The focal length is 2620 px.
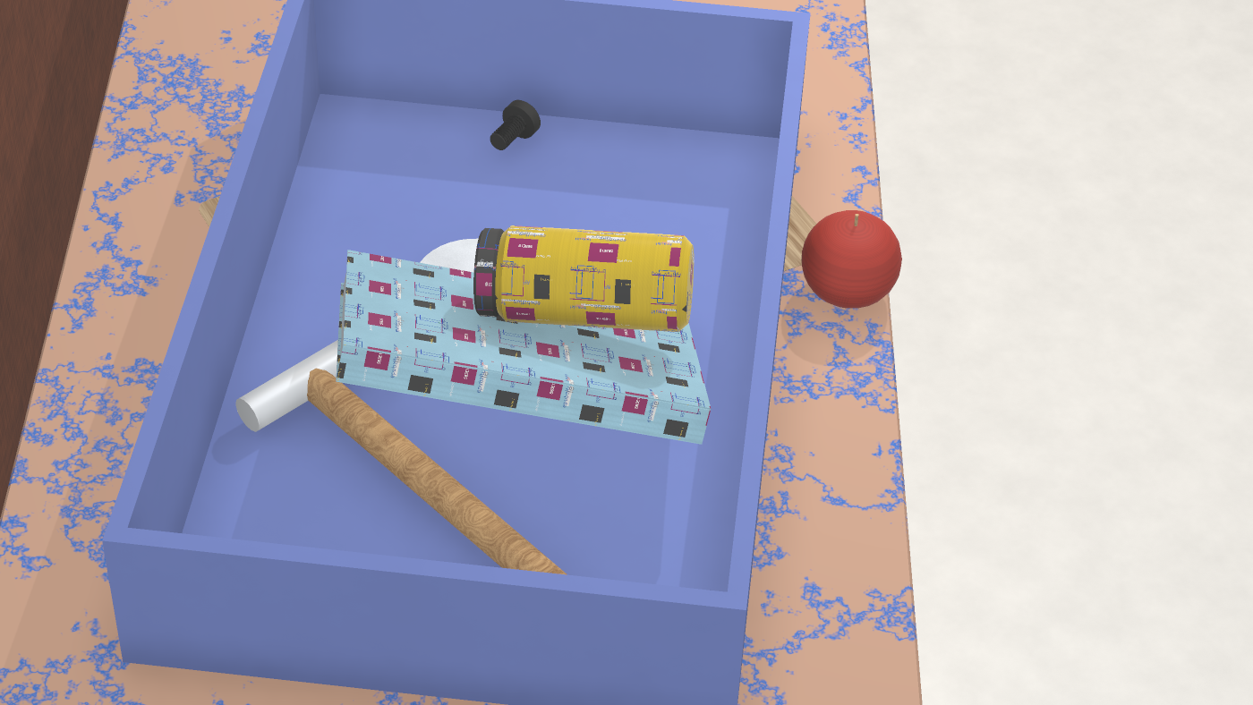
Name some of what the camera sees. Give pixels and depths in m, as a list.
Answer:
- book [511,361]: 1.755 m
- bolt [515,124]: 2.063 m

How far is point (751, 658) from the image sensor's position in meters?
1.72

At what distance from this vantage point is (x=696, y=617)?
5.266 ft

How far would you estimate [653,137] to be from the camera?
2.09 meters

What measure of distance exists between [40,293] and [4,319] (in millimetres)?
137

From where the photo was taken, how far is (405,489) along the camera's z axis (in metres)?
1.81

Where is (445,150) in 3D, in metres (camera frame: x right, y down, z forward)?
(-0.143, -0.160, 2.070)

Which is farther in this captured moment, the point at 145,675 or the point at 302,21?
the point at 302,21

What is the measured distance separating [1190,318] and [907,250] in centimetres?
33.8

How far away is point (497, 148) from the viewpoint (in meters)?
2.06

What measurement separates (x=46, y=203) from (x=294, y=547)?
2.591 ft

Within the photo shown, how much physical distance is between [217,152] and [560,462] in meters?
0.43

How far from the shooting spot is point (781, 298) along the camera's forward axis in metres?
1.97

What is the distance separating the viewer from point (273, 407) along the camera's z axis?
1.83 metres

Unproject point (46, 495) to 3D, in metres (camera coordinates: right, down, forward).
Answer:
(-0.399, 0.098, 1.804)

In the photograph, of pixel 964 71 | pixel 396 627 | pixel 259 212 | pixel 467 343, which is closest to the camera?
pixel 396 627

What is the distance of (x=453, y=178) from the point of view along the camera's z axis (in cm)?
204.7

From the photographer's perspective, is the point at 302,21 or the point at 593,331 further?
the point at 302,21
